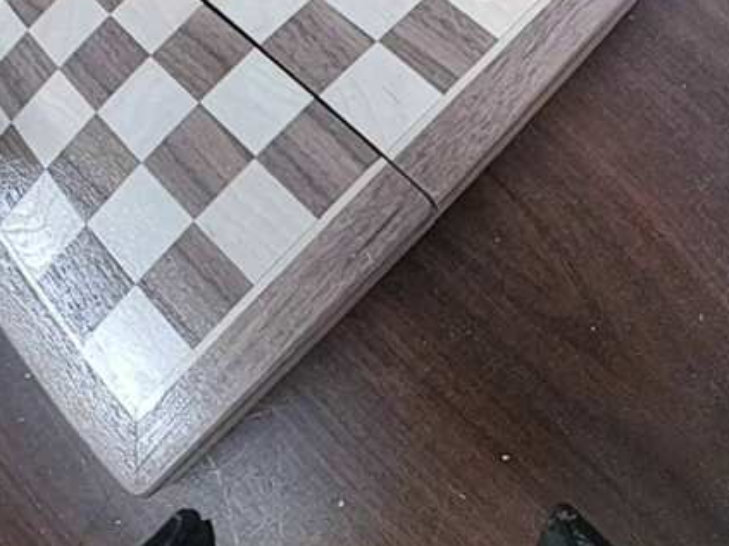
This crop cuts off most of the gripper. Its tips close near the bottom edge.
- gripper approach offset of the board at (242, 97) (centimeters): 14
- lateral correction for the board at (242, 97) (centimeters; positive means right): -4
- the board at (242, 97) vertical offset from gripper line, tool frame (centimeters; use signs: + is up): 5
